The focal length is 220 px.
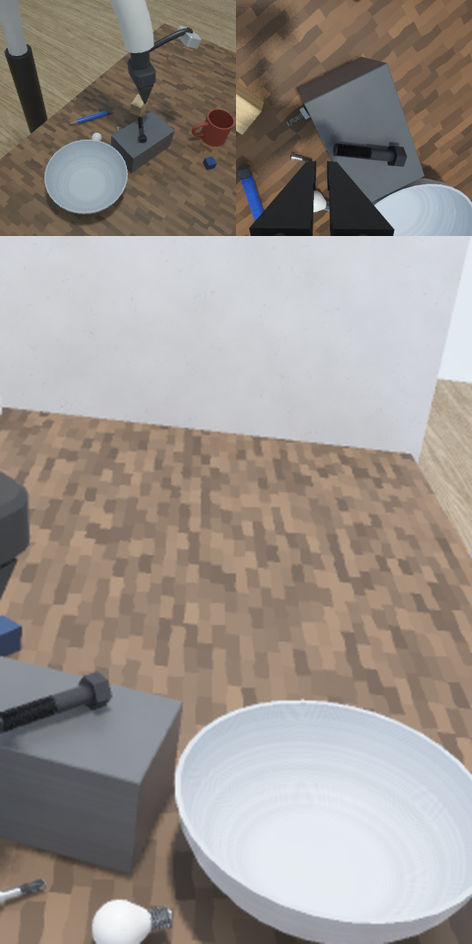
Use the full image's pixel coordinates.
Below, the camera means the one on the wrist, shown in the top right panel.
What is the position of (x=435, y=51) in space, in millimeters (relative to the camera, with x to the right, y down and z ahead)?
(99, -82, 292)

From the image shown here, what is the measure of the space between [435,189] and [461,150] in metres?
0.07

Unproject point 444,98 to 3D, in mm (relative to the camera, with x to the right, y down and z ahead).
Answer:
(118, -26, 320)

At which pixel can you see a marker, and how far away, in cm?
(250, 190), 26.5 cm

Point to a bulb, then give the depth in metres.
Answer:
[320, 202], 0.290 metres

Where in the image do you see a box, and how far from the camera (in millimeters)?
(363, 121), 217 millimeters

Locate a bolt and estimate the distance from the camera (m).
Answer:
(372,153), 0.215 m

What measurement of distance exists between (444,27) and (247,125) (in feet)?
0.83

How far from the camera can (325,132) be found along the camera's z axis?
8.25 inches

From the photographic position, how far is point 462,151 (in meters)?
0.36

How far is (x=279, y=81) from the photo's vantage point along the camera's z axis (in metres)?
0.24

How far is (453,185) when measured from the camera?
383 mm

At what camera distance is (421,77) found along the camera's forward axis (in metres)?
0.30

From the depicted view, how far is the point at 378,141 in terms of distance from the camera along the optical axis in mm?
231

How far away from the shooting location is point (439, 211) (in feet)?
1.20

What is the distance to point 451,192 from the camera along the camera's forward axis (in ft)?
1.07
